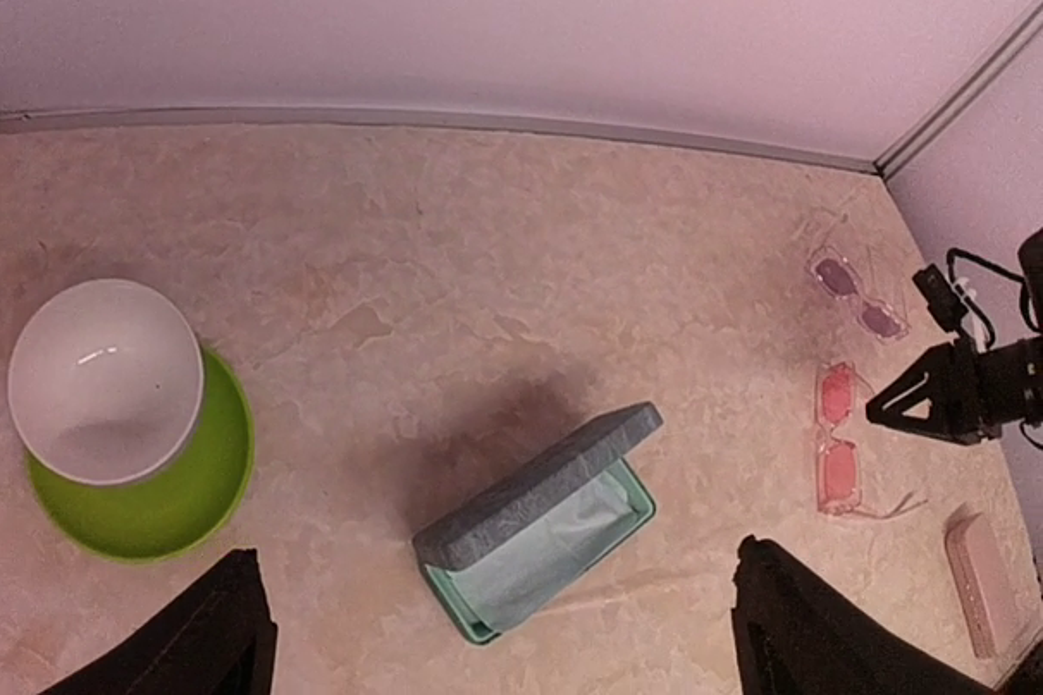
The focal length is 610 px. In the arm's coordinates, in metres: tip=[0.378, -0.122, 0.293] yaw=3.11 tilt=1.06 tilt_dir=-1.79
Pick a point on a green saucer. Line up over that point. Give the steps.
Green saucer: at (160, 515)
Spot straight below the gripper: (353, 615)
Error right in the picture ≈ -0.121 m
Error up in the picture ≈ 0.045 m
Picture right, in the arm's axes = (cos(yaw), sin(yaw)) = (cos(3.11), sin(3.11)) = (-1.000, 0.032)
Picture up, in the arm's axes = (-sin(yaw), cos(yaw)) = (-0.032, -1.000)
Move = error right * picture right + error up * picture up = -0.121 * (-1.000, 0.032) + 0.045 * (-0.032, -1.000) = (0.120, -0.049) m
Target = tip + move = (0.378, -0.122) + (0.120, -0.049) = (0.498, -0.171) m
Length of the move = sqrt(0.120^2 + (-0.049)^2) = 0.130 m
Lined up already (within 0.02 m)? 0.130 >= 0.02, so no
